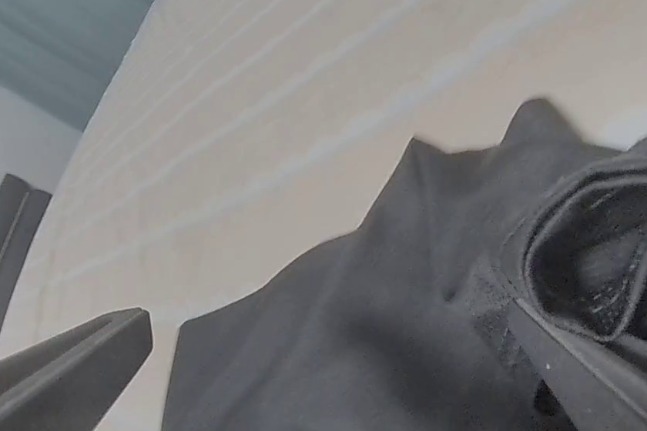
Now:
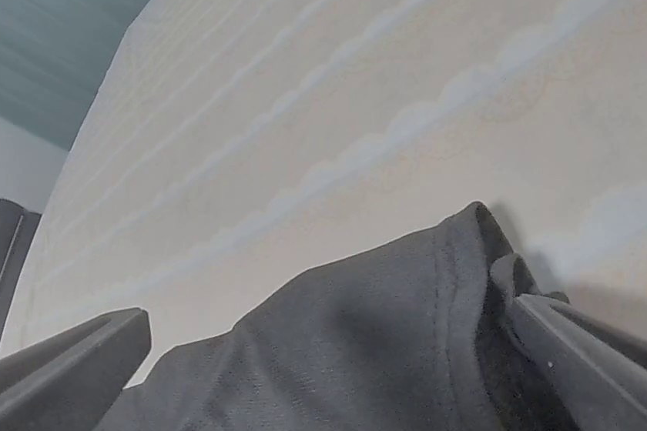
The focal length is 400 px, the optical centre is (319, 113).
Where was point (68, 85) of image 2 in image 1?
[85, 61]
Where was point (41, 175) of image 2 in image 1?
[52, 153]
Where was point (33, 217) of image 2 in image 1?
[40, 194]
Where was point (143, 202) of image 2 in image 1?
[222, 122]
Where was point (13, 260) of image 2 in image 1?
[17, 237]
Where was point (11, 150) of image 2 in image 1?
[20, 126]
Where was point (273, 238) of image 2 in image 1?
[450, 95]
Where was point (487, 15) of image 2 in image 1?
out of view
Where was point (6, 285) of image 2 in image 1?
[8, 263]
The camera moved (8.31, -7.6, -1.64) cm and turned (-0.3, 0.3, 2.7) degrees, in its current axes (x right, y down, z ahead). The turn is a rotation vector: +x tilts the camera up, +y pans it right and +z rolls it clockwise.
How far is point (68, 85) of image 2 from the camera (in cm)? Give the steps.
Match in image 1: (85, 61)
Lens distortion: too large to triangulate
Depth: about 188.9 cm
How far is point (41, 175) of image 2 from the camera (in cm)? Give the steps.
Match in image 1: (52, 153)
Lens distortion: too large to triangulate
Depth: about 213.2 cm
